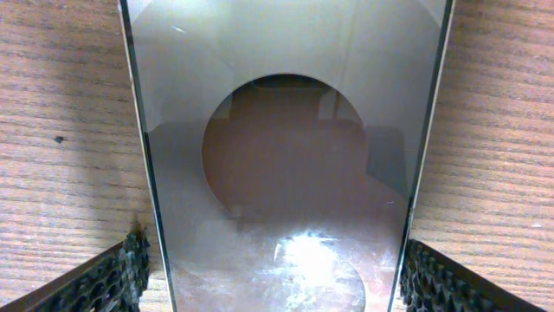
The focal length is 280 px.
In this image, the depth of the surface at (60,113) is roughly 8.0 cm.
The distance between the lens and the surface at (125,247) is 8.6 cm.
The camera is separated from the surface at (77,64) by 7.5 cm.
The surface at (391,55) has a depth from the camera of 7.7 cm.
